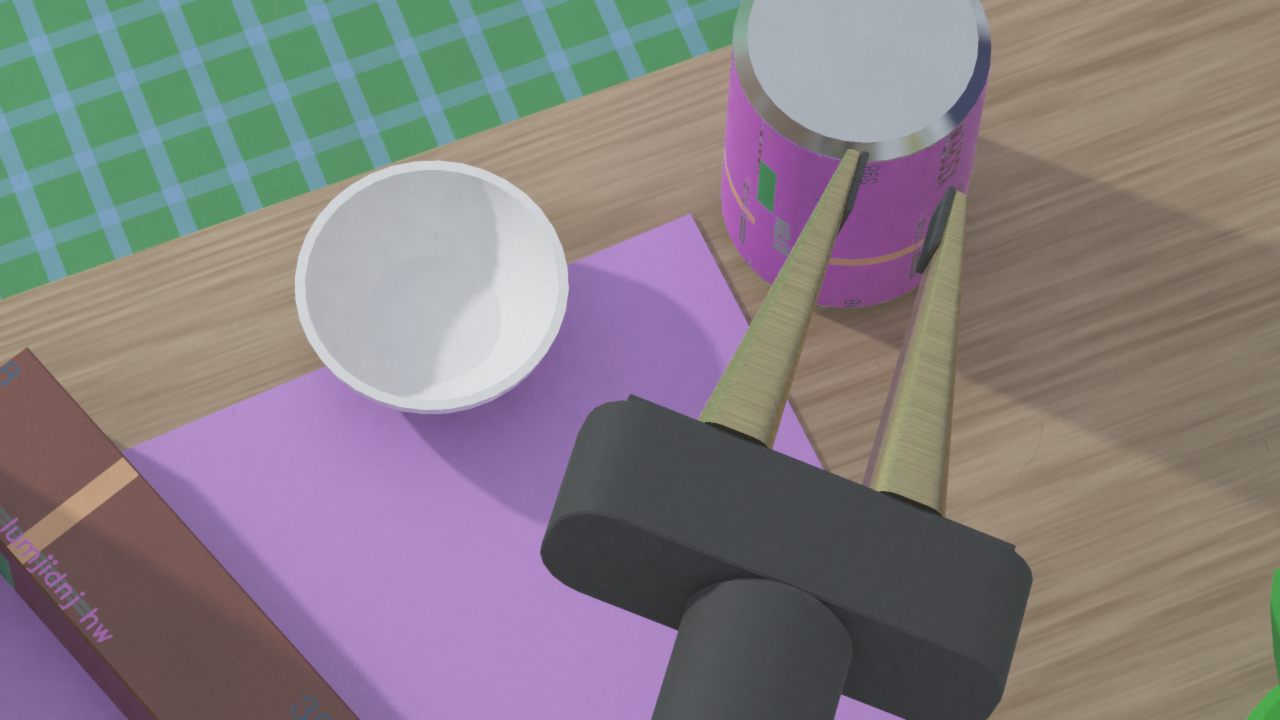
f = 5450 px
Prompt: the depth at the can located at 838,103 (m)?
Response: 1.5 m, roughly.

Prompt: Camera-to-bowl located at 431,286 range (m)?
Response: Roughly 1.6 m.

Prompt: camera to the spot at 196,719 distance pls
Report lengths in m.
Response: Approximately 1.5 m.

